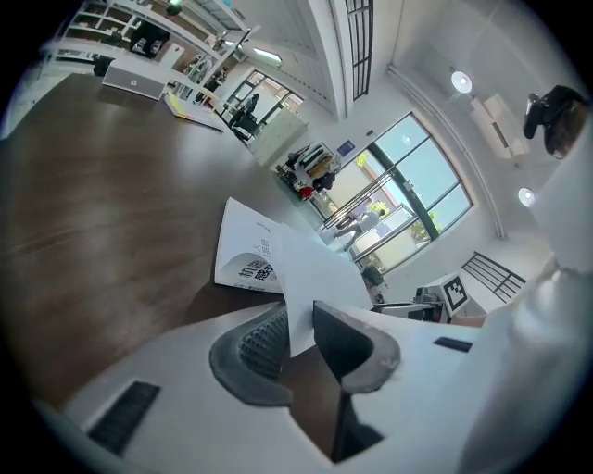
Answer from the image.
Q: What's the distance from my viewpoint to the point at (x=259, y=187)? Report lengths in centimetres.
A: ~44.3 cm
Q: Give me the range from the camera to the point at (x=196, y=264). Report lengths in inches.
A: ~6.2 in
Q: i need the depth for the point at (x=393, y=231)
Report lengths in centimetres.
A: ~388.0 cm
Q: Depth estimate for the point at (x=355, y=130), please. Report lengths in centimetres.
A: ~332.4 cm
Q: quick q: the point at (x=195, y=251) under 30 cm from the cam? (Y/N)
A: Y
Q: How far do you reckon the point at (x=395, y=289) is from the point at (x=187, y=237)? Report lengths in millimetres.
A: ~5066 mm
